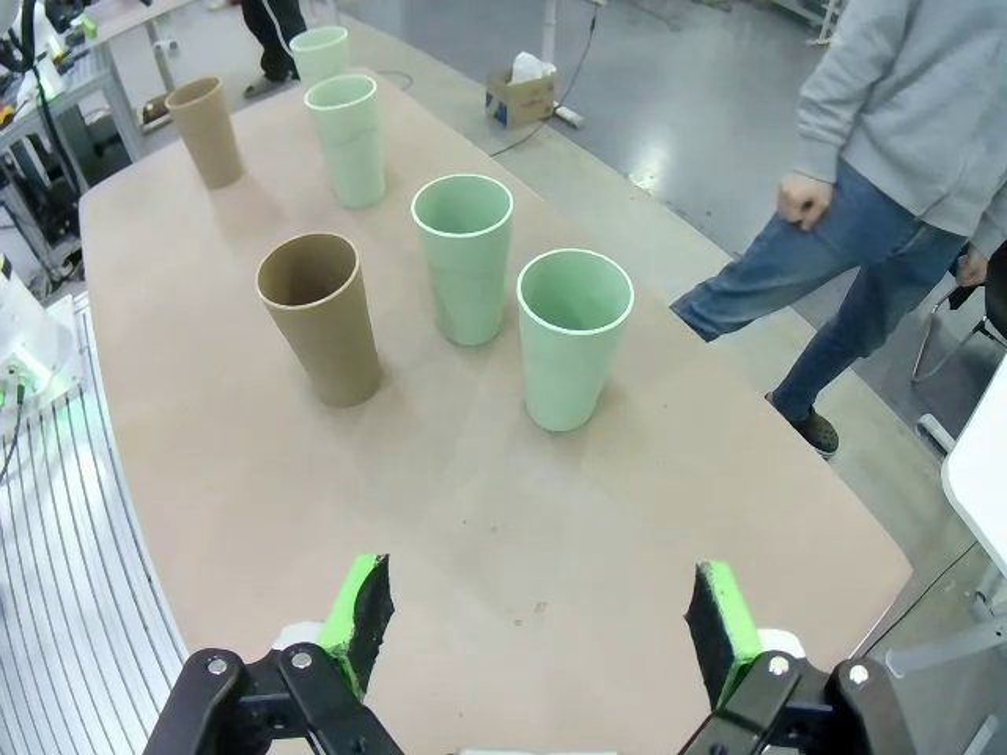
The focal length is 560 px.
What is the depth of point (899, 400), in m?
1.60
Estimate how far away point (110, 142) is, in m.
2.12
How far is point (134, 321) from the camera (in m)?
0.61
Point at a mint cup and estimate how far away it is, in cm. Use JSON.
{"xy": [575, 294], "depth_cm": 46.4}
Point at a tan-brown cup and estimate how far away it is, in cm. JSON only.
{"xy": [309, 279], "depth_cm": 48.4}
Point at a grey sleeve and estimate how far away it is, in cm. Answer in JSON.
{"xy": [869, 35], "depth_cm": 53.2}
